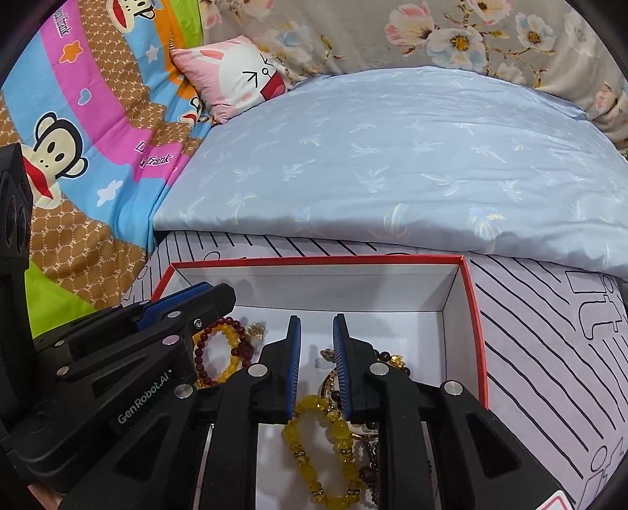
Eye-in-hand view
What is the distance between the camera and the spot at (177, 318)? -> 9.2 centimetres
farther from camera: the spot at (411, 324) or the spot at (163, 301)? -> the spot at (411, 324)
Checking: how far is the spot at (516, 328) from my camera right now? -> 13.7 centimetres
The spot at (258, 125) and the spot at (276, 232): which of them is farther from the lens? -> the spot at (258, 125)
Give the depth of the spot at (243, 123) relative to the camera. -> 53.6 centimetres
I'm wondering how far the spot at (411, 324) is from the spot at (258, 125). -> 52.0 centimetres
Compute the norm of the vector from the spot at (177, 318) to the spot at (243, 123). -> 60.3 centimetres
